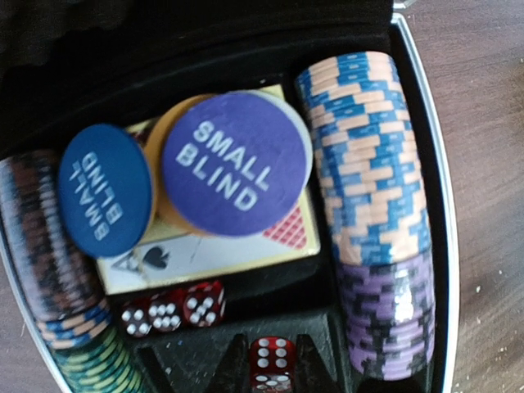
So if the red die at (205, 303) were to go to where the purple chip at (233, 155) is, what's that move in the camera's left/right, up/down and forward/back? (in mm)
16mm right, then 56mm up, then 24mm back
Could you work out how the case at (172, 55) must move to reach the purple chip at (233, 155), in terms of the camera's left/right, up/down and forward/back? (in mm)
22mm right, then 36mm down, then 3mm forward
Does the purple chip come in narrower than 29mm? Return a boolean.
false
